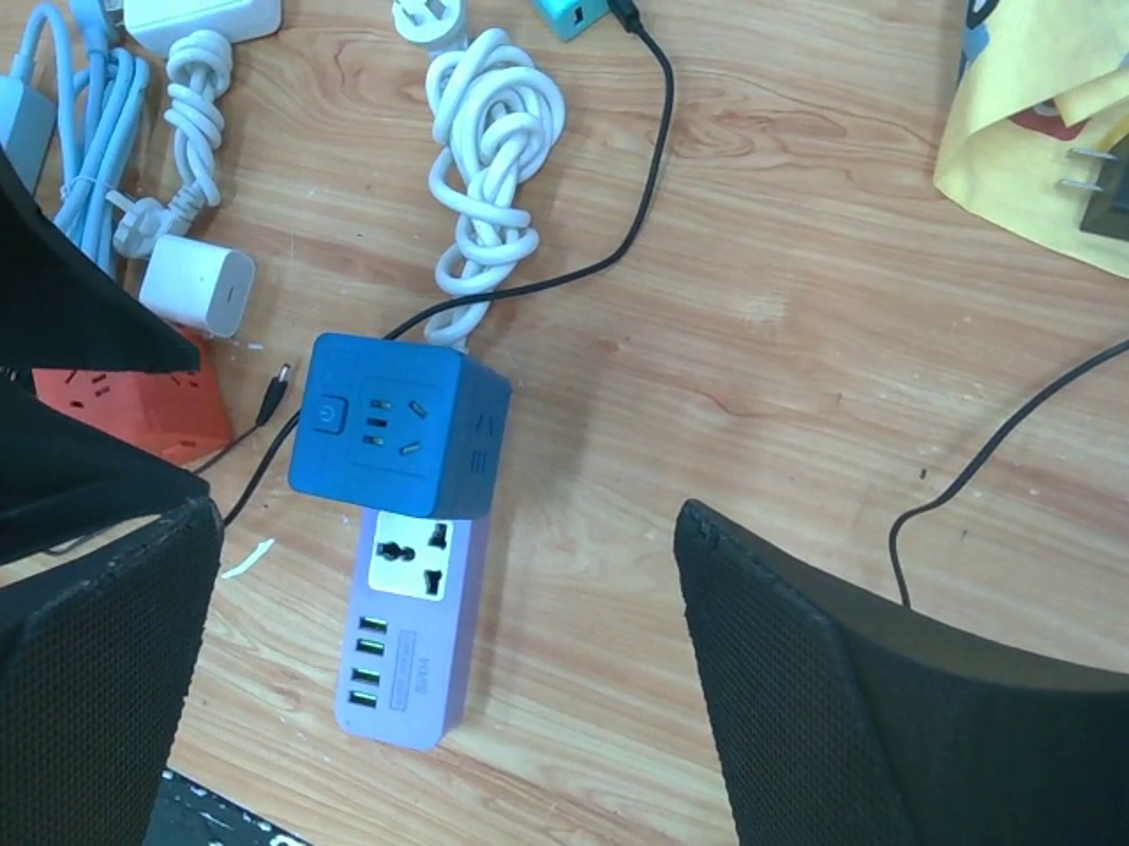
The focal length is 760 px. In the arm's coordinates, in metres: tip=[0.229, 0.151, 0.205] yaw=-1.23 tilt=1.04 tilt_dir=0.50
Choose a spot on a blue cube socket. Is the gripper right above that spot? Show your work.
Blue cube socket: pixel (403, 404)
Spot straight below the gripper: (575, 528)
Offset right in the picture ≈ -0.047 m
Offset up in the picture ≈ 0.041 m
Picture right, in the arm's axes = (cos(yaw), sin(yaw)) = (cos(-1.23), sin(-1.23)) = (0.334, -0.942)
Picture up, in the arm's axes = (-sin(yaw), cos(yaw)) = (0.942, 0.334)
Move = offset right × picture right + offset up × picture up = -0.047 × (0.334, -0.942) + 0.041 × (0.942, 0.334) = (0.023, 0.058) m
Goal = tip + move = (0.229, 0.151) + (0.023, 0.058) = (0.252, 0.209) m
Distance to move = √(0.023² + 0.058²) = 0.062 m
Lined up (within 0.02 m)? 0.062 ≥ 0.02, so no
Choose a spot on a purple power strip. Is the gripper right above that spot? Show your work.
Purple power strip: pixel (408, 635)
Spot straight below the gripper: (575, 528)
Offset right in the picture ≈ -0.067 m
Offset up in the picture ≈ -0.045 m
Picture right, in the arm's axes = (cos(yaw), sin(yaw)) = (cos(-1.23), sin(-1.23)) = (0.334, -0.942)
Picture up, in the arm's axes = (-sin(yaw), cos(yaw)) = (0.942, 0.334)
Move = offset right × picture right + offset up × picture up = -0.067 × (0.334, -0.942) + (-0.045) × (0.942, 0.334) = (-0.065, 0.048) m
Goal = tip + move = (0.229, 0.151) + (-0.065, 0.048) = (0.164, 0.199) m
Distance to move = √((-0.065)² + 0.048²) = 0.081 m
Lined up (within 0.02 m)? 0.081 ≥ 0.02, so no
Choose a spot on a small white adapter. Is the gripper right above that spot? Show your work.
Small white adapter: pixel (200, 274)
Spot straight below the gripper: (575, 528)
Offset right in the picture ≈ -0.175 m
Offset up in the picture ≈ 0.120 m
Picture right, in the arm's axes = (cos(yaw), sin(yaw)) = (cos(-1.23), sin(-1.23)) = (0.334, -0.942)
Picture up, in the arm's axes = (-sin(yaw), cos(yaw)) = (0.942, 0.334)
Move = offset right × picture right + offset up × picture up = -0.175 × (0.334, -0.942) + 0.120 × (0.942, 0.334) = (0.055, 0.205) m
Goal = tip + move = (0.229, 0.151) + (0.055, 0.205) = (0.284, 0.356) m
Distance to move = √(0.055² + 0.205²) = 0.212 m
Lined up (within 0.02 m)? 0.212 ≥ 0.02, so no
